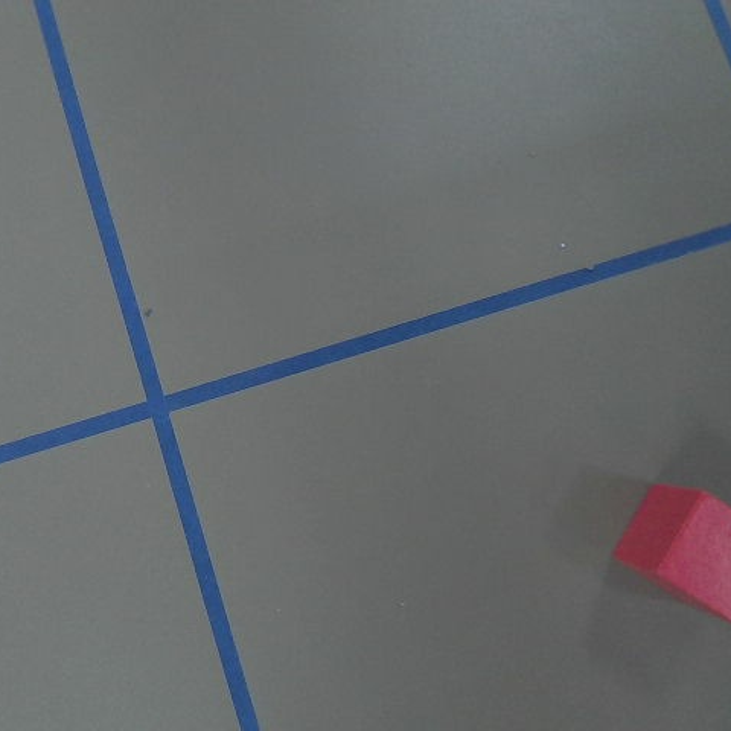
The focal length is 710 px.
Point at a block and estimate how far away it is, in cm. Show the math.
Pixel: (686, 539)
Endpoints: (674, 592), (726, 506)
Size in the image = √((726 - 674)² + (592 - 506)²) = 100 px
Real size ≈ 5.1 cm
Depth = focal length × real size / size in the image = 710 × 5.1 / 100 = 36.2 cm
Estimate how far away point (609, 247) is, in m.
0.422
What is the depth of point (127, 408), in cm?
40.9
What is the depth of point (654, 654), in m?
0.396
